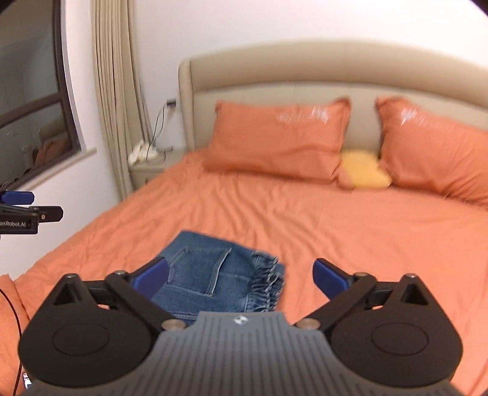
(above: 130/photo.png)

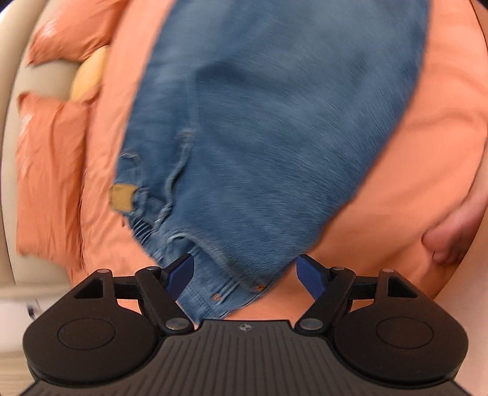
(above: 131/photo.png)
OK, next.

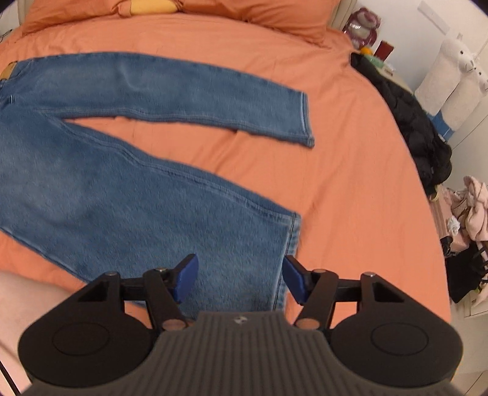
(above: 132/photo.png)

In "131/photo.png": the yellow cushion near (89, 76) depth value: 49.1 centimetres
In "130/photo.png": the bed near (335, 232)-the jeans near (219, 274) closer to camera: the jeans
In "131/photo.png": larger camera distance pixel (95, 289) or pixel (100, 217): pixel (100, 217)
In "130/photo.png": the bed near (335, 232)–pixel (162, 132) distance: 141.0 centimetres
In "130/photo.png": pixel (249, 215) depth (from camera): 70.3 centimetres
